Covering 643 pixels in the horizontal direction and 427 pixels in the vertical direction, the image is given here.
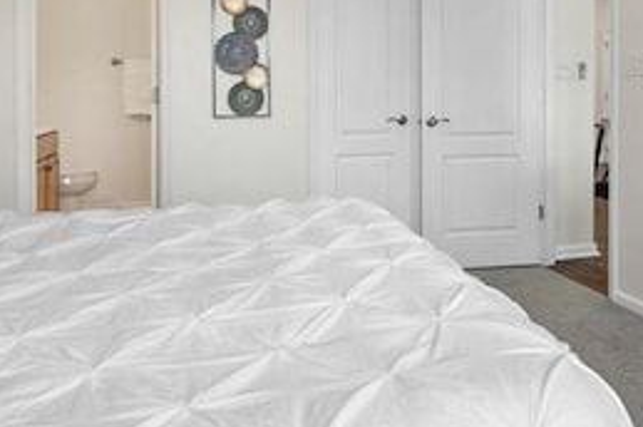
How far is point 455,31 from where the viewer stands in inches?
164

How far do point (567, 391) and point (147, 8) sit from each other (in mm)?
5520

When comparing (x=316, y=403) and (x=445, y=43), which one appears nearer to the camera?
(x=316, y=403)

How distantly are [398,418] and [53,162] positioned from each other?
487 cm

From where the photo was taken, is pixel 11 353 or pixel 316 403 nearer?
pixel 316 403

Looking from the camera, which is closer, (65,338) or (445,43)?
(65,338)

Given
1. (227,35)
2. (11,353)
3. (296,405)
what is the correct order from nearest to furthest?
(296,405), (11,353), (227,35)

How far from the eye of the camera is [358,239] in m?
2.02

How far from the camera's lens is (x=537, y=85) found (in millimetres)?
4255

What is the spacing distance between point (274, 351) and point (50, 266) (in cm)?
83

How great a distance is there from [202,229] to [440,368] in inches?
47.3

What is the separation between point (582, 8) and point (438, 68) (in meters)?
1.13

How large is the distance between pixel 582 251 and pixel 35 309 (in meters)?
3.90

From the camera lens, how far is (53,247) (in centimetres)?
208

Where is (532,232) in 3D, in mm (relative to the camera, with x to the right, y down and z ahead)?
(1348, 111, 4412)

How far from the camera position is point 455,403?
105 centimetres

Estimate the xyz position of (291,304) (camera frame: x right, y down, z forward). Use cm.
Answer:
(-5, 17, 152)

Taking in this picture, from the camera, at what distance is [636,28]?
3.25 m

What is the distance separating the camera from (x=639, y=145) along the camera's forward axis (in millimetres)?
3330

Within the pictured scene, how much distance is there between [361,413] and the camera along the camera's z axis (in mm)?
1044

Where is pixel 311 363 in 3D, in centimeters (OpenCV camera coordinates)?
(-1, 24, 124)

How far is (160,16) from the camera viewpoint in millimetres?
3955

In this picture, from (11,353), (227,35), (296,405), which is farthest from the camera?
(227,35)
